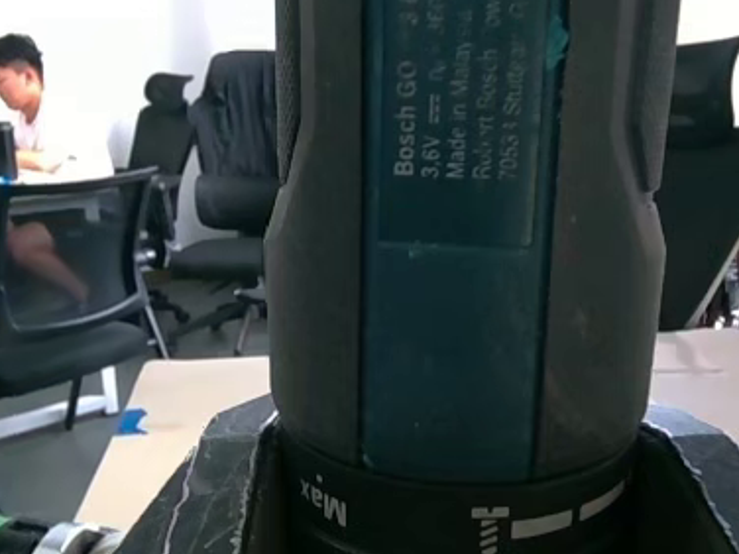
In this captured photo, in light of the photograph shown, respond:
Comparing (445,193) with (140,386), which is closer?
(445,193)

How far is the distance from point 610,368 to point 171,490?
0.041 meters

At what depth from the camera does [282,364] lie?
7.2cm

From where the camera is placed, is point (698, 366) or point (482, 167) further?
point (698, 366)

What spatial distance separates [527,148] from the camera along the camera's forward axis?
6.1 centimetres

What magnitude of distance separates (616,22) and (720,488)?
0.041 m

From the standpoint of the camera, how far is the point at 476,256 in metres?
0.062

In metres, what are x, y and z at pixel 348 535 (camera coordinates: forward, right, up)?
(0.070, -0.002, -0.024)

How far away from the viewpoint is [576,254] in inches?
2.48

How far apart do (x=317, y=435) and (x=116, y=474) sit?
44.1cm

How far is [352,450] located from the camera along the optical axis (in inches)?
2.67

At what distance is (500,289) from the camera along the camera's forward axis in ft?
0.205

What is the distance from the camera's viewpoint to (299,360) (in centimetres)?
7.0

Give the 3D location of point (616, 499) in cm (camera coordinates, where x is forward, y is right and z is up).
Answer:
(7.2, 2.4, -2.2)

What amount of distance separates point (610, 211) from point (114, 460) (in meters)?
0.477

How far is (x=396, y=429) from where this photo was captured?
0.066m

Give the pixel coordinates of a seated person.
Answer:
(18,89)

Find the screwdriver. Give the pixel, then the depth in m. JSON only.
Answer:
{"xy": [472, 256], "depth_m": 0.062}
